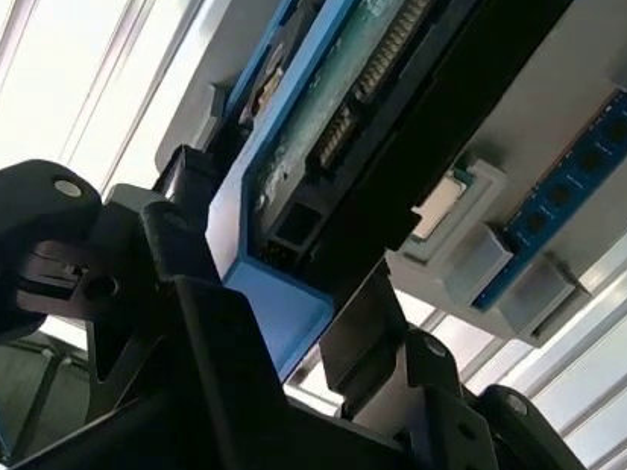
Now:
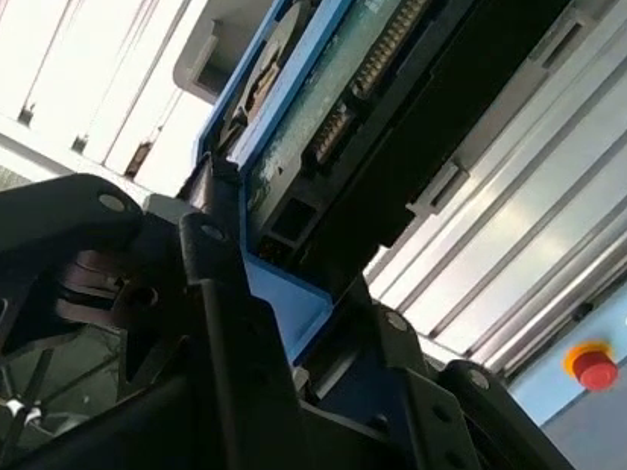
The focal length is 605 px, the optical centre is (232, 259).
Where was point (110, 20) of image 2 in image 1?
[61, 78]
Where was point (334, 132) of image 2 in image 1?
moved
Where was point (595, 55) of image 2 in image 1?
out of view
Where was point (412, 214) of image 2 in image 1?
moved
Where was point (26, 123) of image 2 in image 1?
out of view
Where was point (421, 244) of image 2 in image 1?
[510, 365]
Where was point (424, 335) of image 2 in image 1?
hidden
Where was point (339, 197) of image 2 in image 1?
moved
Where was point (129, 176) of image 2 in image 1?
hidden
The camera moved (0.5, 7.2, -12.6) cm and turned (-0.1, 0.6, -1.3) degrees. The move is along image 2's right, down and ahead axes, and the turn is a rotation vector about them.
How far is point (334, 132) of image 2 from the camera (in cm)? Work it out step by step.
Same point in image 1: it moved, so can't triangulate
Depth by eye ≈ 12.5 cm
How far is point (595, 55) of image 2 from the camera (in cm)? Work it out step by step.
Same point in image 1: out of view, so can't triangulate
Depth by eye ≈ 38.2 cm
